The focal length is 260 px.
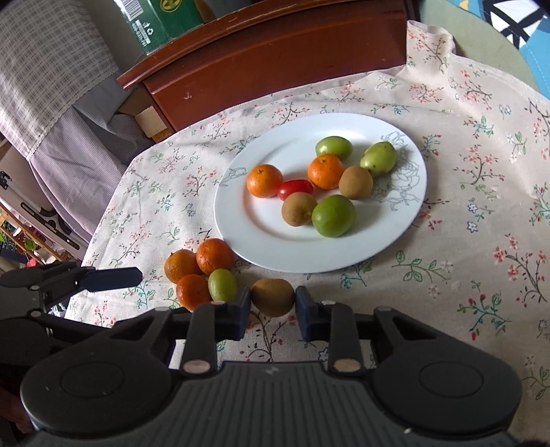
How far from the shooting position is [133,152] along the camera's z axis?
560mm

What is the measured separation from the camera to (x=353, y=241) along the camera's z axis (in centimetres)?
17.9

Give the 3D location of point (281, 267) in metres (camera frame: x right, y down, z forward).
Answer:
(0.007, 0.027, 0.185)

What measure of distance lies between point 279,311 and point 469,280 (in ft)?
0.43

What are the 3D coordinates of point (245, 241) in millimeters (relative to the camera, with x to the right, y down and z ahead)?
(-21, 9, 211)

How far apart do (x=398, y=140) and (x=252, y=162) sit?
6.21 inches

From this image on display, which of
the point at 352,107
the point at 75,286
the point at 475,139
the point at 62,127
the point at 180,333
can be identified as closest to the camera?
the point at 180,333

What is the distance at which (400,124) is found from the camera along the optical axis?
24.0cm

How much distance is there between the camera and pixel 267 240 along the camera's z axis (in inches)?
8.20

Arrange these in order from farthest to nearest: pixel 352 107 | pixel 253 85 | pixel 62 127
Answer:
1. pixel 62 127
2. pixel 253 85
3. pixel 352 107

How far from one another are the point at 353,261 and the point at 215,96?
342mm

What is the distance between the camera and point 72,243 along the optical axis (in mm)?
705

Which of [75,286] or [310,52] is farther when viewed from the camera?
[310,52]

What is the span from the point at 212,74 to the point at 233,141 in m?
0.12

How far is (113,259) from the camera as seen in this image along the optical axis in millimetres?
294

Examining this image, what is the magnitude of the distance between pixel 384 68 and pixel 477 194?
26.3 cm

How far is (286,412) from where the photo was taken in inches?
1.66

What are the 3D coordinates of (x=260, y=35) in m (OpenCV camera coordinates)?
(-0.014, -0.272, 0.280)

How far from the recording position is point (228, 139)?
0.35m

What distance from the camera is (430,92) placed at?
262 mm

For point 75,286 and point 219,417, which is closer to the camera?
point 219,417

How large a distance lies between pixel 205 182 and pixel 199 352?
27.2 centimetres

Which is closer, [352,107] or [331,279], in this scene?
[331,279]
